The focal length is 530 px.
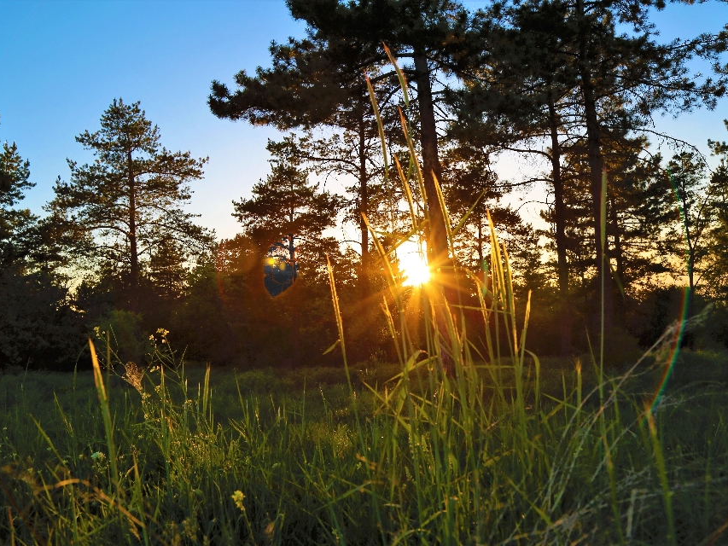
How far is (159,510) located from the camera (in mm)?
1658

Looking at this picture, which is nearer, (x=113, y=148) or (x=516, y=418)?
(x=516, y=418)

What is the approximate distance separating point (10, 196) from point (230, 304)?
34.5 ft

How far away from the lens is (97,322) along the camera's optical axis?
17.0 metres

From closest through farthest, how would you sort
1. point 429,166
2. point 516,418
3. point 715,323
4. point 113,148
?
point 516,418 < point 429,166 < point 113,148 < point 715,323

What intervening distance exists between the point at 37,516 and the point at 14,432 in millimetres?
1470

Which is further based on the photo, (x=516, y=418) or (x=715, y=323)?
(x=715, y=323)

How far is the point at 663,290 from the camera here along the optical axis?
26486 mm

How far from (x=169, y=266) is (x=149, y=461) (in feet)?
82.8

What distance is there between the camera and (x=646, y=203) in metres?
28.6

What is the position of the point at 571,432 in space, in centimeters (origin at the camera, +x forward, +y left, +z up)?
(217, -84, -65)

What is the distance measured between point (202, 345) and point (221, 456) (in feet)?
80.6

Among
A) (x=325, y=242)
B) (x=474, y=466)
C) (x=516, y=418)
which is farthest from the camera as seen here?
(x=325, y=242)

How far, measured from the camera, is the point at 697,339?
29.4m

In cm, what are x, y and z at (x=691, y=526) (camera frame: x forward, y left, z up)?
(141, -85, -66)

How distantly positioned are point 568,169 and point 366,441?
58.3 feet

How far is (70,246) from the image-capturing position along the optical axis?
2411cm

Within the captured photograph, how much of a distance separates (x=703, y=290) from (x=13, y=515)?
34.6 m

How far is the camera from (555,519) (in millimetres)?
1548

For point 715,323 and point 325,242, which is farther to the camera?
point 715,323

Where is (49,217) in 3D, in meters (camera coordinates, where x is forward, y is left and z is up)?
(23.73, 14.30, 2.50)

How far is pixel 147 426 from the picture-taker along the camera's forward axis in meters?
2.52

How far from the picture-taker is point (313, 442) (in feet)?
9.20
